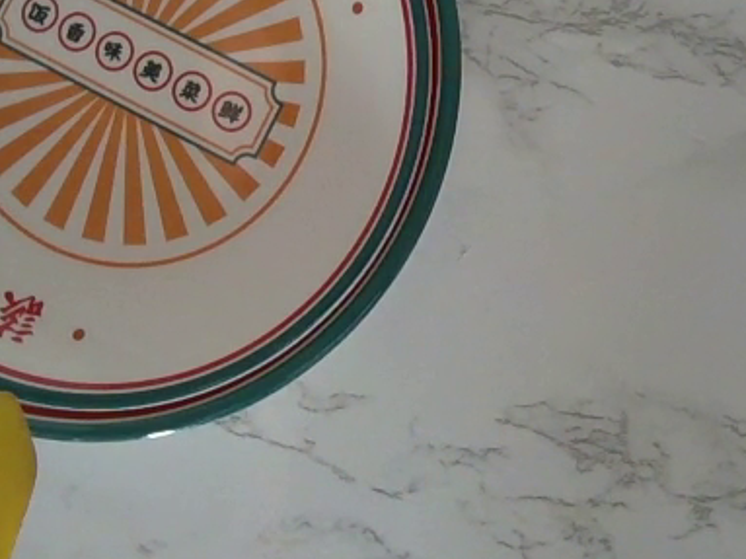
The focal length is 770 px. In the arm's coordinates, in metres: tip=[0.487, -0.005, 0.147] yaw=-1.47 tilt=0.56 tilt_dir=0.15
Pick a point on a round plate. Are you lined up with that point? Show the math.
Round plate: pixel (125, 45)
Spot straight below the gripper: (431, 322)
Gap right in the image ≈ -0.087 m
Gap up in the image ≈ 0.079 m
Image right, in the arm's axes = (cos(yaw), sin(yaw)) = (cos(-1.47), sin(-1.47)) = (0.101, -0.995)
Image up, in the arm's axes = (-sin(yaw), cos(yaw)) = (0.995, 0.101)
Move = gap right * image right + gap up * image up = -0.087 * (0.101, -0.995) + 0.079 * (0.995, 0.101) = (0.070, 0.095) m
Target = tip + move = (0.487, -0.005) + (0.070, 0.095) = (0.557, 0.090) m
Length of the move = sqrt(0.070^2 + 0.095^2) = 0.118 m
Lined up (within 0.02 m)? 0.118 >= 0.02, so no
